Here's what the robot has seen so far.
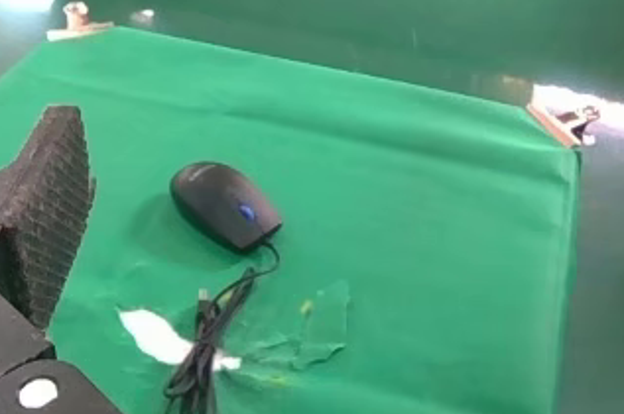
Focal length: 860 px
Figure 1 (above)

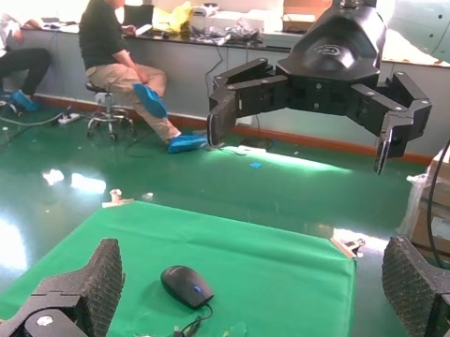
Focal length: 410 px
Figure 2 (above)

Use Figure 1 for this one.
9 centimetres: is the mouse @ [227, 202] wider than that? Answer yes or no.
No.
